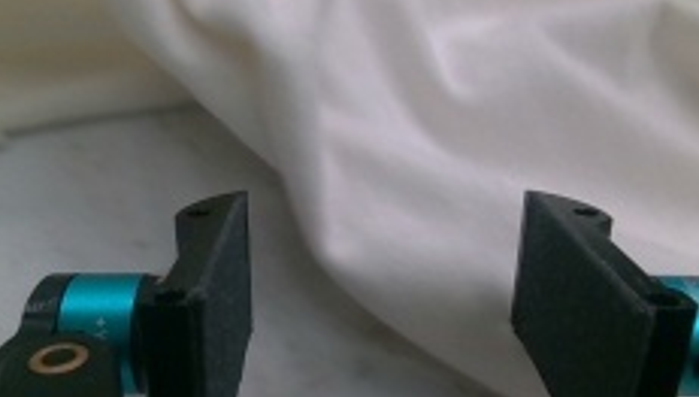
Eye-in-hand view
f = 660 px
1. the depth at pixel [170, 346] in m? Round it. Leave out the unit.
0.07
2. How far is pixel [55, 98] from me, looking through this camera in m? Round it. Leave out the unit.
0.13
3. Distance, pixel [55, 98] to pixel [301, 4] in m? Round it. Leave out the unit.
0.06
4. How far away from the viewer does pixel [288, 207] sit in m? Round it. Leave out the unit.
0.13
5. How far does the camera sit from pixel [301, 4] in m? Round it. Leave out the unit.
0.16
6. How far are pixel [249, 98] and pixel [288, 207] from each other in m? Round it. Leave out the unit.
0.02
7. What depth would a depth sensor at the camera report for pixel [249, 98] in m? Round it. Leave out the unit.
0.13
